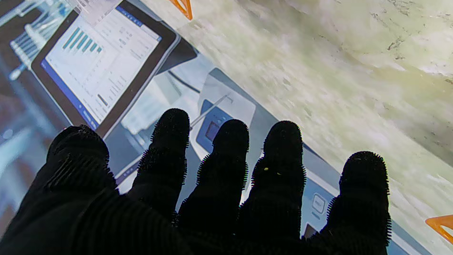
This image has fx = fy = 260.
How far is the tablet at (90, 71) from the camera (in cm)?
78.2
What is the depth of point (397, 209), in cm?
31.6
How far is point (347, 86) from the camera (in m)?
0.22
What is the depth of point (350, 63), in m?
0.20
